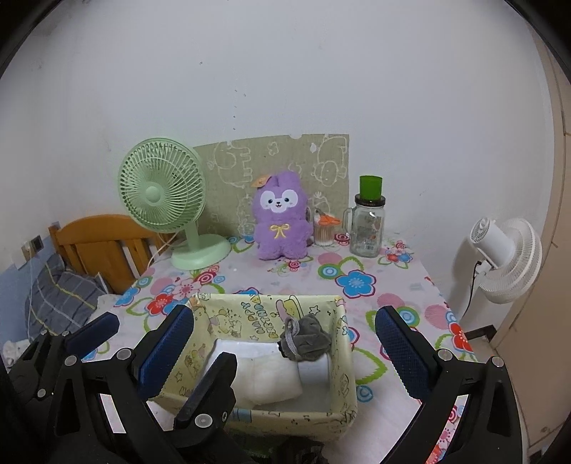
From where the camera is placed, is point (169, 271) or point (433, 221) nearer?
point (169, 271)

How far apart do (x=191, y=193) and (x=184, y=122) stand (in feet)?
0.97

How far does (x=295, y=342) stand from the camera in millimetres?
240

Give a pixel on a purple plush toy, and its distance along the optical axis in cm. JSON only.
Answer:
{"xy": [280, 216], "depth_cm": 50.7}

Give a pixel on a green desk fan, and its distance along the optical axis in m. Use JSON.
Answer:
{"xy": [162, 195], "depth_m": 0.386}

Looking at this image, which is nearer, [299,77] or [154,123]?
[299,77]

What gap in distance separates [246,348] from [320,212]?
394 mm

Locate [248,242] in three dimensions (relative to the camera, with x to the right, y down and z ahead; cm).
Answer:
(-10.0, -0.5, 62.1)

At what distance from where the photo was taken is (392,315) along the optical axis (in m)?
0.10

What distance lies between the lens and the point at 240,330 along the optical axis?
0.29 meters

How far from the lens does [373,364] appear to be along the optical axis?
0.26 m

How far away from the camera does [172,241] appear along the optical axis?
673 mm

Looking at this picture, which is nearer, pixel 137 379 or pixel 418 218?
pixel 137 379

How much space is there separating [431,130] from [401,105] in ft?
0.38

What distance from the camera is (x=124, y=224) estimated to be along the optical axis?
2.138 feet

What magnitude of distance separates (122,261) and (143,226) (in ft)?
1.57

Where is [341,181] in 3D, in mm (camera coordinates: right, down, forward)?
(157, -174, 572)

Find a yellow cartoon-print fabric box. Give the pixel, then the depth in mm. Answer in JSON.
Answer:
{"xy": [346, 361], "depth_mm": 176}

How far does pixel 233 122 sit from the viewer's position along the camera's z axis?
51.9 centimetres

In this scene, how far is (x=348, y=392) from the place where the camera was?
14.6cm

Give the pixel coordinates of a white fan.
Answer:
(507, 257)
